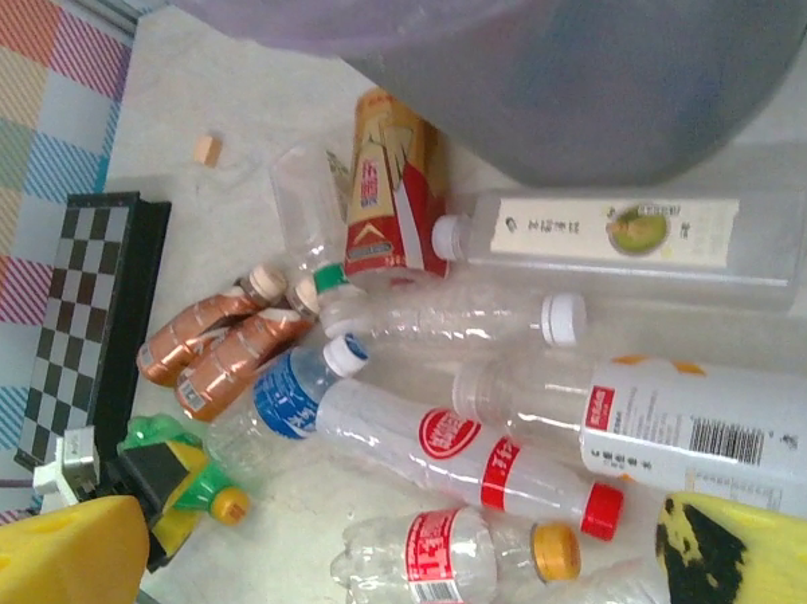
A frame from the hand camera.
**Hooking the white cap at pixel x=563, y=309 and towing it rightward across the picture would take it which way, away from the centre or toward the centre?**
away from the centre

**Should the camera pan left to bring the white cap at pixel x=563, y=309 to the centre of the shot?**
no

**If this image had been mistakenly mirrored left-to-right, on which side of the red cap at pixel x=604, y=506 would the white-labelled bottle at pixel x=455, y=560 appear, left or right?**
right

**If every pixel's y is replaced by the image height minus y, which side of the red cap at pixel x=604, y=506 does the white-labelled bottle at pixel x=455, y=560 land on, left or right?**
left

